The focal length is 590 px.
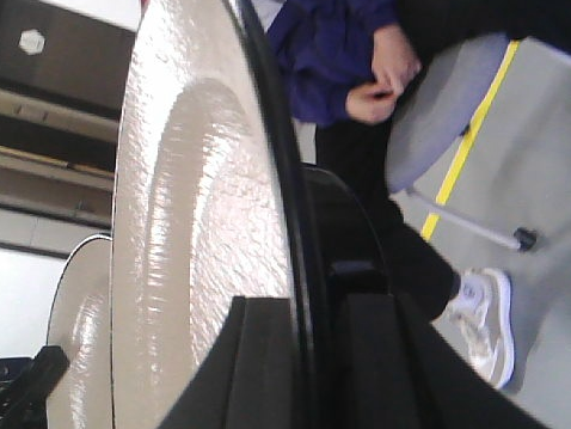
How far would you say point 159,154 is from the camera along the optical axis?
0.782ft

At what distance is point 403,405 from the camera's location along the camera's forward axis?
81 millimetres

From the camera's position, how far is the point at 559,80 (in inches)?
57.65

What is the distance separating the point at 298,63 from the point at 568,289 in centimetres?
77.8

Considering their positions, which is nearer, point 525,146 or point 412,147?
point 412,147

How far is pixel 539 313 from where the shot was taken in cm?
136.5

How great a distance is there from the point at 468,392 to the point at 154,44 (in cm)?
17.1

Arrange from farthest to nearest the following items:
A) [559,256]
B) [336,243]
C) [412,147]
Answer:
[559,256] → [412,147] → [336,243]

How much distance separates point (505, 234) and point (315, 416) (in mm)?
1482

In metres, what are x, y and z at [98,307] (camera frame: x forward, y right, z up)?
(0.420, -0.128, -0.064)

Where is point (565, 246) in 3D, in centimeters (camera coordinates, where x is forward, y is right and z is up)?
(133.8, 64.3, -7.4)

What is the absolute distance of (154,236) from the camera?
0.252 metres

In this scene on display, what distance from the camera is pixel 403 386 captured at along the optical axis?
8.4 centimetres

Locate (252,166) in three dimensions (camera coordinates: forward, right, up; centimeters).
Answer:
(19.1, -1.1, 1.6)

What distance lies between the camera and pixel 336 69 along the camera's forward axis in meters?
1.144

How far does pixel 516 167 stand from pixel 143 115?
4.839ft

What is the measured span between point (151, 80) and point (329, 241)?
125 millimetres

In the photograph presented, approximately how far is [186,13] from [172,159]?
0.067 meters

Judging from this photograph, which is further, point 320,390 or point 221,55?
point 221,55

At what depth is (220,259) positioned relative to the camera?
0.705 feet

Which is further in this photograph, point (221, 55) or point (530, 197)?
point (530, 197)

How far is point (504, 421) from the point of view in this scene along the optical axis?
0.075 meters

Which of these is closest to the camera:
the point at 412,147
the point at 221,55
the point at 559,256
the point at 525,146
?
the point at 221,55
